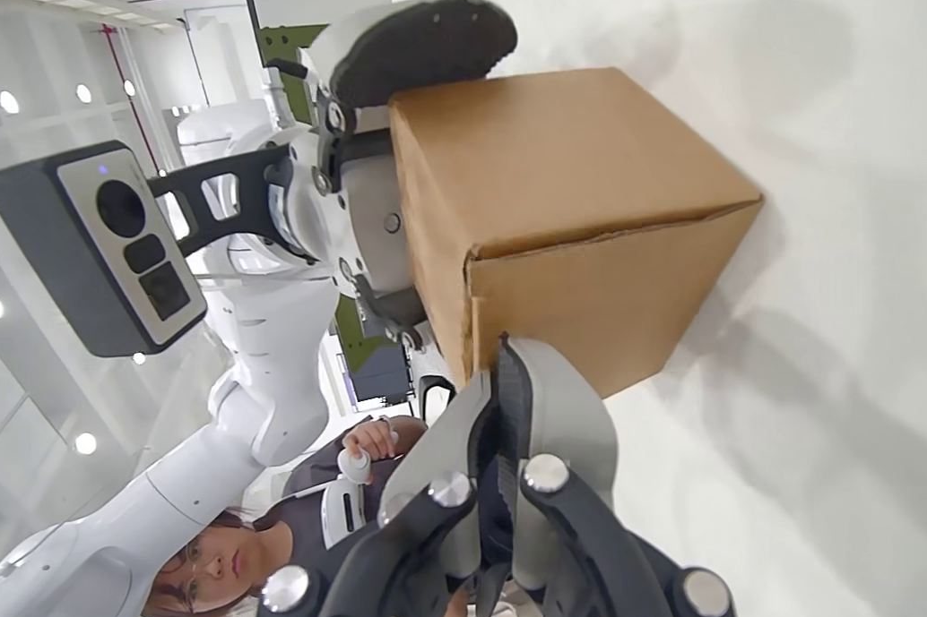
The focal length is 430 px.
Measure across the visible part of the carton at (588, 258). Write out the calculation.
True size ~ 11.7 cm
Endpoints: (565, 72), (606, 396)
Size in pixels = sqrt((606 - 565)**2 + (396 - 72)**2) = 327 px
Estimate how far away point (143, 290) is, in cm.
13.8
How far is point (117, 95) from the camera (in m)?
5.188
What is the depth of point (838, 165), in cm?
8.8
